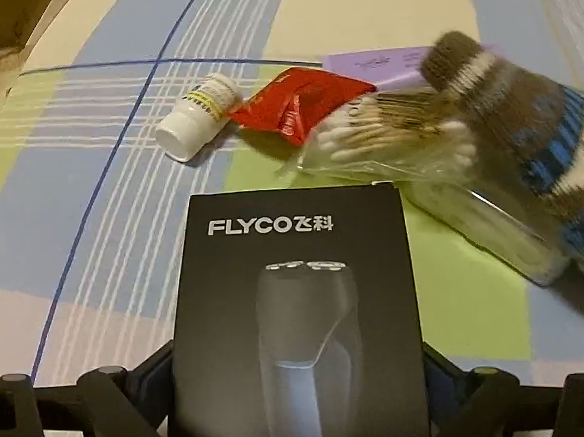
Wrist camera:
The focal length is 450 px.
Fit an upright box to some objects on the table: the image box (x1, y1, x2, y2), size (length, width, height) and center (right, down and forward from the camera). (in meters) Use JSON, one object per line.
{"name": "white plastic part", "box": [154, 74, 241, 162], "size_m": [0.049, 0.023, 0.023], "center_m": [-0.047, -0.050, 0.227]}

